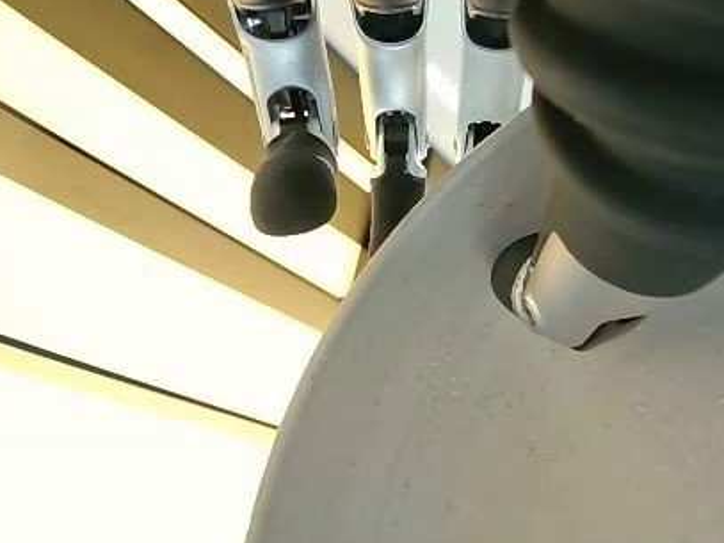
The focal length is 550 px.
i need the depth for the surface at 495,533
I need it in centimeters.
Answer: That's 10.4cm.
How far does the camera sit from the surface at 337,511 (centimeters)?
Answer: The depth is 10.2cm.
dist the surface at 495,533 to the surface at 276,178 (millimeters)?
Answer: They're about 102mm apart.
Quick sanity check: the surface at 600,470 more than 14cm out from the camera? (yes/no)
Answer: no
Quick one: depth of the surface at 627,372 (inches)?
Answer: About 4.1in from the camera.
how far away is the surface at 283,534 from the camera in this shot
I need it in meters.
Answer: Depth: 0.098m.
